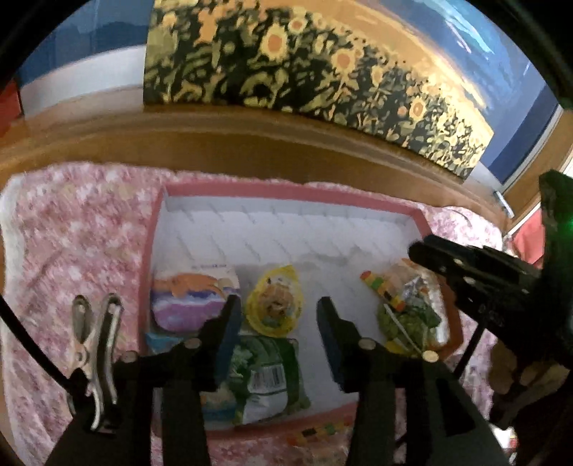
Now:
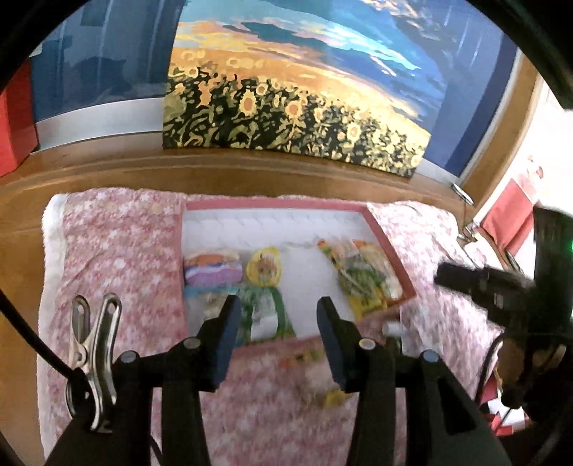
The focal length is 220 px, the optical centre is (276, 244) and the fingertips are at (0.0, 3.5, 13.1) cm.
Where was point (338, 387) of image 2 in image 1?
out of view
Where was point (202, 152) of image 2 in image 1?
[201, 110]
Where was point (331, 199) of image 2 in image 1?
[379, 194]
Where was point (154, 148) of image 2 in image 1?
[135, 105]
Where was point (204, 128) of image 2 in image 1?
[204, 74]
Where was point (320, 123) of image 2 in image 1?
[378, 88]
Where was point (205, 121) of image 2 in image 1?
[206, 64]
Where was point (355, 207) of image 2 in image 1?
[406, 208]
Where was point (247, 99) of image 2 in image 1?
[274, 36]
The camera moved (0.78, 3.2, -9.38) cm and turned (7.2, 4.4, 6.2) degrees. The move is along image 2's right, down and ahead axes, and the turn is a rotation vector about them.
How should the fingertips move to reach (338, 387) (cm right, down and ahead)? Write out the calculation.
In image 1: out of view, so can't triangulate
Depth by eye ≈ 16.4 cm
Right of the camera ≈ 5.6 cm
Down from the camera ≈ 13.0 cm
From the fingertips = (right, down, depth) − fingertips = (5.6, 13.0, 16.4) − (0.0, 3.5, 13.1) = (5.6, 9.5, 3.3) cm
Between the fingers? no
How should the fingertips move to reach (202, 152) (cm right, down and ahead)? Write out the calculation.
In image 1: (201, 110)
Lens distortion: too large to triangulate
Depth by eye ≈ 24.8 cm
Right of the camera ≈ -9.3 cm
Down from the camera ≈ -11.6 cm
From the fingertips = (right, down, depth) − fingertips = (-9.3, -11.6, 24.8) − (0.0, 3.5, 13.1) = (-9.3, -15.1, 11.7) cm
Between the fingers? no
